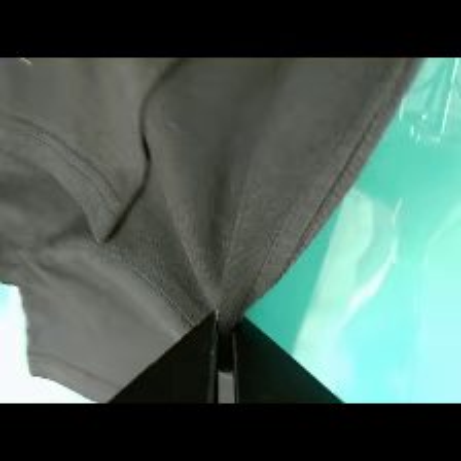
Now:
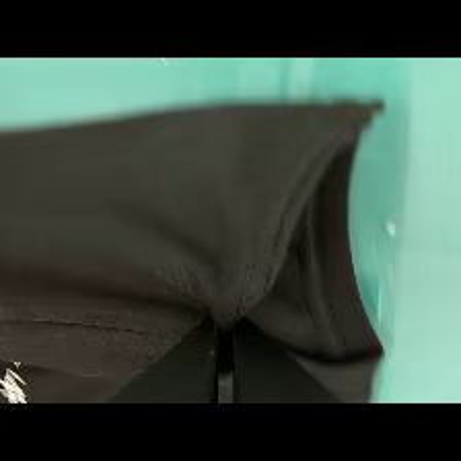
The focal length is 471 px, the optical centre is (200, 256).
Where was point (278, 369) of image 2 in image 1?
on the gripper
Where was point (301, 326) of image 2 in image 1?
out of view
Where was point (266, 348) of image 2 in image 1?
on the gripper
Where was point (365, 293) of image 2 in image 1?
out of view
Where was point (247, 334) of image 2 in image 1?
on the gripper
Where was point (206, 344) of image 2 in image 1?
on the gripper
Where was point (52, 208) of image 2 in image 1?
out of view
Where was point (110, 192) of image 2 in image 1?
out of view
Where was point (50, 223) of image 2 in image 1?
out of view
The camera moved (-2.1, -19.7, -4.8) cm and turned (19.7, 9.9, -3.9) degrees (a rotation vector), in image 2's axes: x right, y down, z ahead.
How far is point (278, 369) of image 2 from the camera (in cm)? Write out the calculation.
In image 1: it moves with the camera, so can't triangulate
Depth ≈ 12.2 cm
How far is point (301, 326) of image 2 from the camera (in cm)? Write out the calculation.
In image 1: out of view, so can't triangulate
Depth ≈ 21.8 cm
